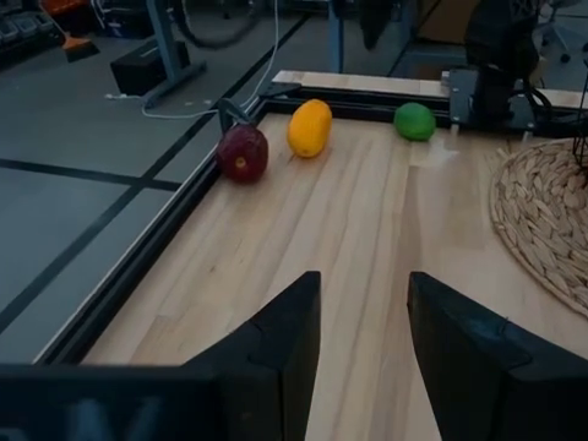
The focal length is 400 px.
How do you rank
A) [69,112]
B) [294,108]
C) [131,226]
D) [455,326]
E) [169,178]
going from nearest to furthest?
[455,326] < [294,108] < [131,226] < [169,178] < [69,112]

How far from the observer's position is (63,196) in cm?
204.4

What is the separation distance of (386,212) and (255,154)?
178 mm

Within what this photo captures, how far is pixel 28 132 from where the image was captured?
2586 millimetres

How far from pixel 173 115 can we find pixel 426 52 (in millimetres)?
1617

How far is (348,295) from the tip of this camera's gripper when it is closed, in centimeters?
27.6

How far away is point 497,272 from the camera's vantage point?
382mm

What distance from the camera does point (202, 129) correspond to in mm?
2476

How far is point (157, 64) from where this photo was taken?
2893 millimetres

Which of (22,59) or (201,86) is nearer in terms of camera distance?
(201,86)

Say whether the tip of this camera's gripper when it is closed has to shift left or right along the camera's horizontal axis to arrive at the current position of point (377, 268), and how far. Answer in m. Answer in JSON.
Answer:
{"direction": "right", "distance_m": 0.065}

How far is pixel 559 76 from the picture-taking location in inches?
101.74

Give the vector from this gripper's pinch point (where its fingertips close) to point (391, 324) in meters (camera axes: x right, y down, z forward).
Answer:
(0.067, 0.073, 0.242)

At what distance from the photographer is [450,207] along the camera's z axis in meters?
0.462

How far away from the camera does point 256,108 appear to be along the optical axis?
0.667 metres

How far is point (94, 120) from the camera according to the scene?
2.665 m

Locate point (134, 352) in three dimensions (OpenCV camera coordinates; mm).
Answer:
(-137, 113, 354)

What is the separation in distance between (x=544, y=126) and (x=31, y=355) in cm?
157.6

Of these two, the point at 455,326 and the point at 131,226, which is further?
the point at 131,226

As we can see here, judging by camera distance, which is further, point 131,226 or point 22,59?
point 22,59

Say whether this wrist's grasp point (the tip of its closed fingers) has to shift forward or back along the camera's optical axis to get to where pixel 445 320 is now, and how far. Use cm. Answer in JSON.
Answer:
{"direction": "back", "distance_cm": 3.1}

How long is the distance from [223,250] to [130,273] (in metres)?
0.093

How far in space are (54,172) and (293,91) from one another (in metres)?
1.981

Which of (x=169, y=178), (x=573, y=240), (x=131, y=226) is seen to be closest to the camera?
(x=573, y=240)

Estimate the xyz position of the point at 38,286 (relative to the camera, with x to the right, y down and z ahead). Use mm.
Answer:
(-966, 250, 1603)

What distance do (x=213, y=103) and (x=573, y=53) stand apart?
2751mm

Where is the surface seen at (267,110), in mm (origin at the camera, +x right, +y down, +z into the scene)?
(-43, -185, 680)
